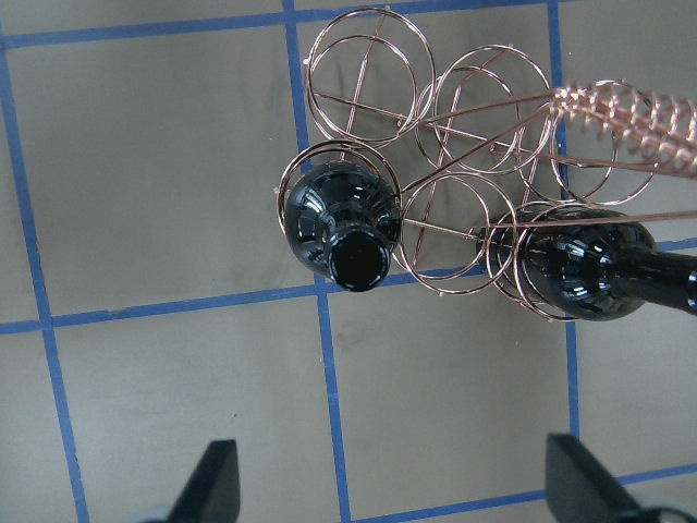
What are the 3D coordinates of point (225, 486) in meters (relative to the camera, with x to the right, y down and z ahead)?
(-0.033, 0.059, 0.131)

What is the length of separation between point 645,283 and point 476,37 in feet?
0.932

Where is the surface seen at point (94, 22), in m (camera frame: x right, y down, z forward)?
(-0.217, -0.196, 0.416)

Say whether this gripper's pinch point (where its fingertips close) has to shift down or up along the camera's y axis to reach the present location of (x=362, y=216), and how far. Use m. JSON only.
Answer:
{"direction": "up", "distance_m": 0.082}

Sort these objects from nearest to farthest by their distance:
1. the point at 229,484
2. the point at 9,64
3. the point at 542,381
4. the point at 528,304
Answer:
the point at 229,484, the point at 528,304, the point at 9,64, the point at 542,381

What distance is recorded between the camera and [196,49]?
42.7 centimetres

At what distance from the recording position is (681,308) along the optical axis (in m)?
0.239

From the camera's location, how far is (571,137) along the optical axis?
18.41 inches

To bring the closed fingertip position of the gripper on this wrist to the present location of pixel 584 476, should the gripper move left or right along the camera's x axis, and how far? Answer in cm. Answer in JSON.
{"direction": "right", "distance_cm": 4.4}

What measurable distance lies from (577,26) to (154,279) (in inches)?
17.50

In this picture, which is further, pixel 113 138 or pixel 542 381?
pixel 542 381

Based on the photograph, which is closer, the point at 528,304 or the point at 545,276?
the point at 545,276

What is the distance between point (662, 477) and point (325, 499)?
352 mm

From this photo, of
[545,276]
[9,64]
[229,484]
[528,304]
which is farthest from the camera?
[9,64]

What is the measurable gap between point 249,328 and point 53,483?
23.3cm

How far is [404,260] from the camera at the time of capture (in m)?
0.440

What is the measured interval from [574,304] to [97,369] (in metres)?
0.402

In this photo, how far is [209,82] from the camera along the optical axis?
431 mm

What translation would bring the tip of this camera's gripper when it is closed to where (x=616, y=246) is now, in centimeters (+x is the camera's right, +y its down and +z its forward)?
(14.6, -6.7, 14.1)

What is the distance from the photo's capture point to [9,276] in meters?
0.437

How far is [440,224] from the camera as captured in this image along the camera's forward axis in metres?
0.466

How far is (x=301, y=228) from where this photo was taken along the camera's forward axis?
29.2 cm

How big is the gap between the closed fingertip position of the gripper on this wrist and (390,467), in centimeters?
36.3

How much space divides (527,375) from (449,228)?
0.546ft

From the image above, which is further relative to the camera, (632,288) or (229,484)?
(632,288)

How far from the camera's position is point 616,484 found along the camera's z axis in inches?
4.55

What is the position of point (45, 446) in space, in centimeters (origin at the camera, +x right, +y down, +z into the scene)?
(-28.4, 17.2, 45.8)
